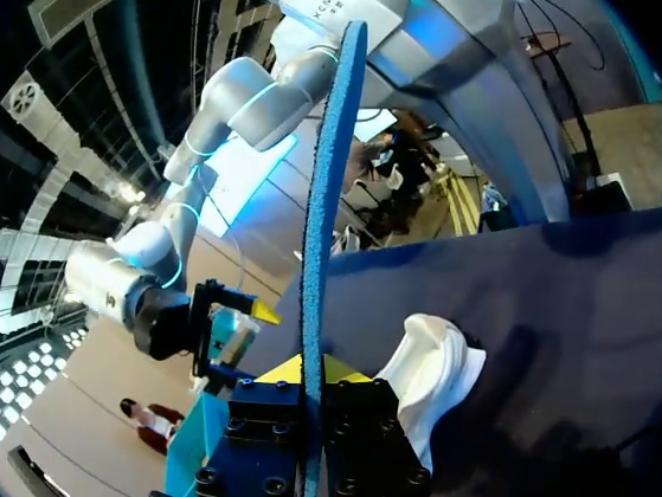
Where along the depth axis is pixel [258, 258], counting from the camera?
[A] 0.55 m
[B] 2.27 m
[C] 1.12 m
[D] 0.27 m
-> B
Quick check: how far is pixel [373, 233] from pixel [258, 258]?
[A] 4.20 m
[B] 2.16 m
[C] 1.12 m
-> C
I'd like the distance from the camera to pixel [110, 366].
[A] 0.92 m
[B] 0.56 m
[C] 1.53 m
-> C
What's the camera depth reading for pixel [352, 273]?
[A] 1.35 m
[B] 0.73 m
[C] 0.22 m
[D] 0.40 m
-> B
How far does the camera sit from pixel [373, 233]?
[A] 6.90 m
[B] 4.06 m
[C] 2.39 m
-> C
Estimate the distance between the camera and pixel [430, 291].
[A] 0.44 m
[B] 0.26 m
-> A
Tell me how far into the scene pixel [425, 289] sits, measured from the camera.
[A] 0.45 m
[B] 0.26 m
-> A
Give me the depth of pixel [257, 194].
[A] 3.32 m
[B] 2.10 m
-> B
